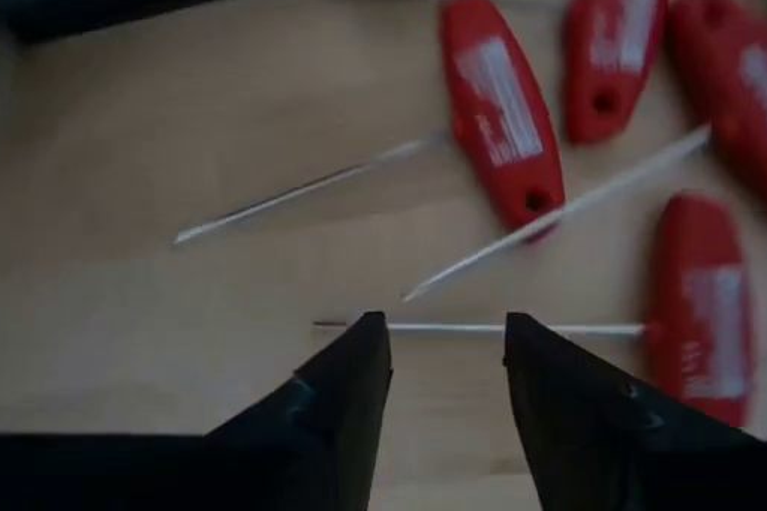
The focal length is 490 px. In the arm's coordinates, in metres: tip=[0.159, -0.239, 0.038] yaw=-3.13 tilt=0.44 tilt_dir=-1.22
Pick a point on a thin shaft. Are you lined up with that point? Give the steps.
Thin shaft: pixel (426, 328)
Spot straight below the gripper: (454, 310)
Error right in the picture ≈ -0.009 m
Error up in the picture ≈ -0.006 m
Picture right, in the arm's axes = (cos(yaw), sin(yaw)) = (cos(-3.13), sin(-3.13)) = (-1.000, -0.012)
Picture up, in the arm's axes = (-sin(yaw), cos(yaw)) = (0.012, -1.000)
Move = error right × picture right + error up × picture up = -0.009 × (-1.000, -0.012) + (-0.006) × (0.012, -1.000) = (0.009, 0.006) m
New position = tip + move = (0.159, -0.239) + (0.009, 0.006) = (0.168, -0.233) m
Length of the move = √(0.009² + 0.006²) = 0.011 m
Lined up (within 0.02 m)? 0.011 < 0.02, so yes
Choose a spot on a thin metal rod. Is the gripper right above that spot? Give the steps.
Thin metal rod: pixel (688, 144)
Spot straight below the gripper: (454, 310)
Error right in the picture ≈ 0.071 m
Error up in the picture ≈ 0.051 m
Picture right, in the arm's axes = (cos(yaw), sin(yaw)) = (cos(-3.13), sin(-3.13)) = (-1.000, -0.012)
Picture up, in the arm's axes = (-sin(yaw), cos(yaw)) = (0.012, -1.000)
Move = error right × picture right + error up × picture up = 0.071 × (-1.000, -0.012) + 0.051 × (0.012, -1.000) = (-0.070, -0.052) m
New position = tip + move = (0.159, -0.239) + (-0.070, -0.052) = (0.089, -0.291) m
Length of the move = √((-0.070)² + (-0.052)²) = 0.087 m
Lined up (within 0.02 m)? 0.087 ≥ 0.02, so no
